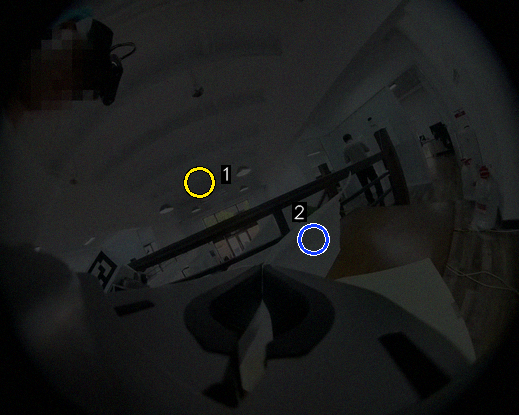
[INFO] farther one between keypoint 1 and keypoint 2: keypoint 1
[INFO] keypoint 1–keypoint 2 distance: 18 feet
